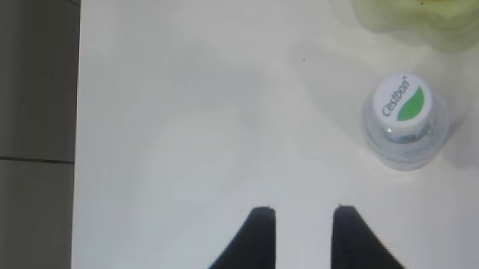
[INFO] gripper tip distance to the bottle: 5 inches.
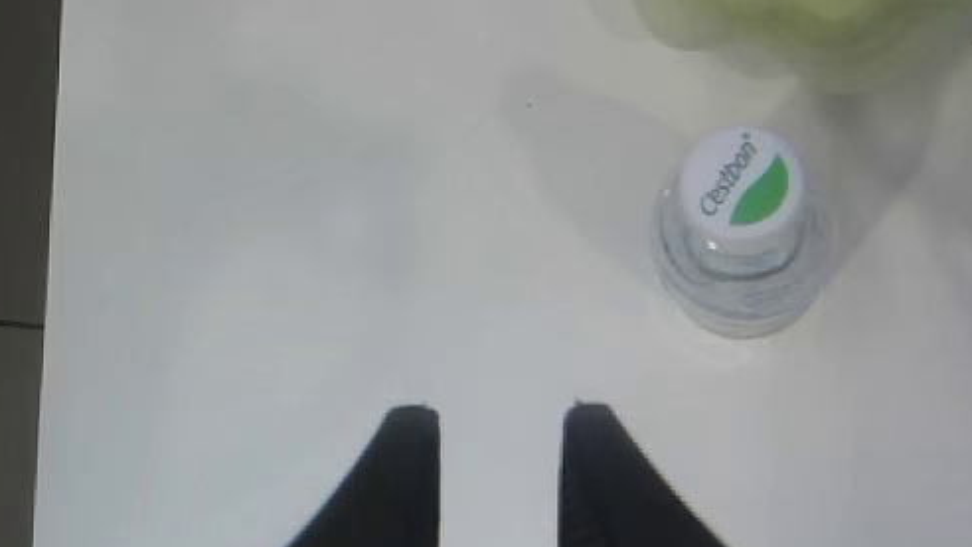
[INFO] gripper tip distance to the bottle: 6 inches.
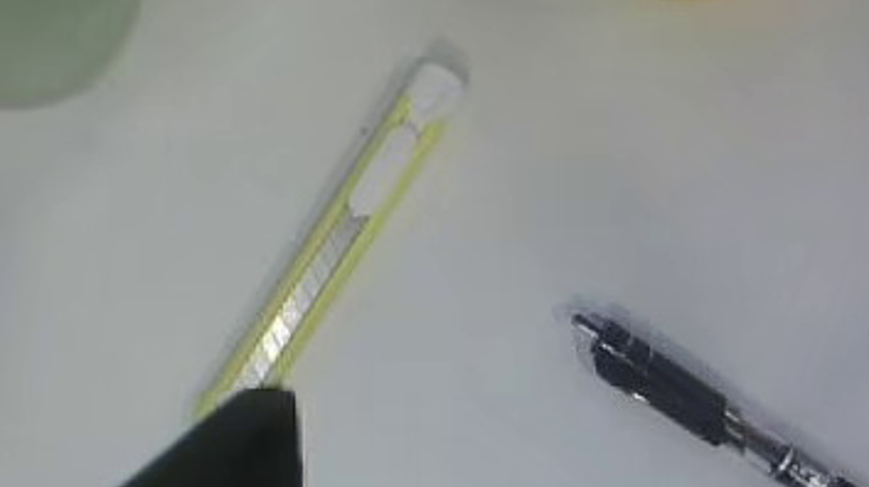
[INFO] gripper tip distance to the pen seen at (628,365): 9 inches.
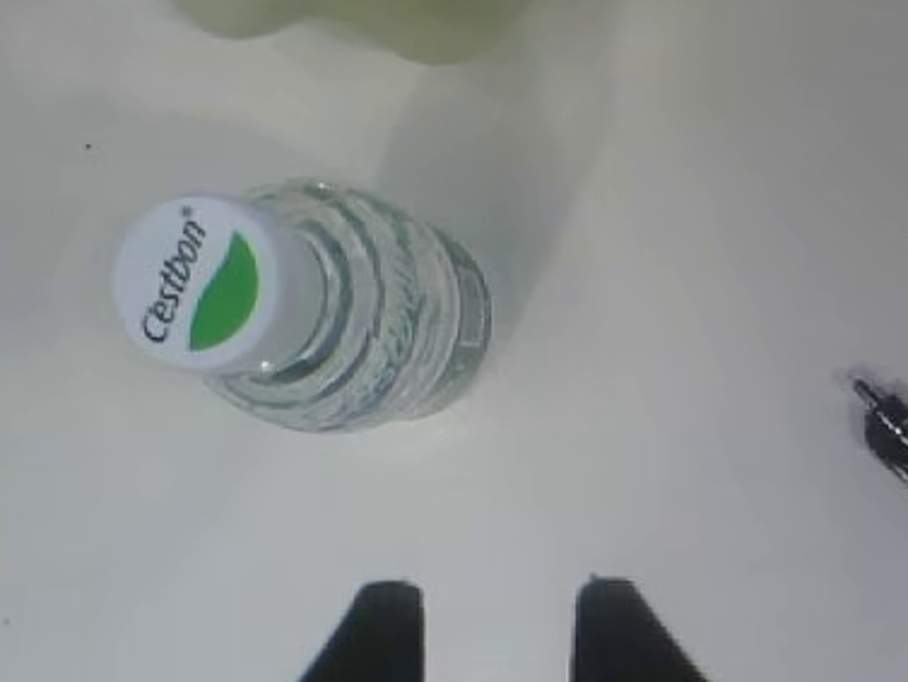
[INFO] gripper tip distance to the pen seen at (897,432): 10 inches.
